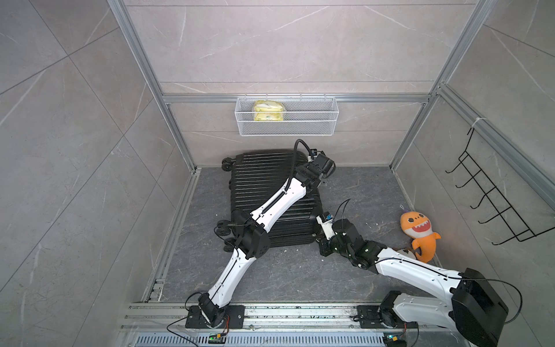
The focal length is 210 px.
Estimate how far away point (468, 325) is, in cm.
42.2
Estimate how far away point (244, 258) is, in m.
0.613
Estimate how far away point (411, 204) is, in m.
1.127
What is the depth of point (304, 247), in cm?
92.3
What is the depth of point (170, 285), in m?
0.828
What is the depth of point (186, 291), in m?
0.812
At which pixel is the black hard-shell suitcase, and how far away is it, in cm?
(299, 225), 78.4 cm
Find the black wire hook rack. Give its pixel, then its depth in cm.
(484, 199), 70.3 cm
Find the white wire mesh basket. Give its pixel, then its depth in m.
(301, 115), 0.914 m
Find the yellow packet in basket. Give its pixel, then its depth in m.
(264, 111), 0.890 m
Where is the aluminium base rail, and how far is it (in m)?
(282, 324), 0.744 m
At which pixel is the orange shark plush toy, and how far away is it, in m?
(416, 225), 0.901 m
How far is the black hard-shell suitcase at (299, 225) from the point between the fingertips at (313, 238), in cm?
10.5
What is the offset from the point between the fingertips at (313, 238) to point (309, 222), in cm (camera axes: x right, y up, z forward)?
-2.4, 7.1, -5.4
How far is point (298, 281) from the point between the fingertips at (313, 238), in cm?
18.2
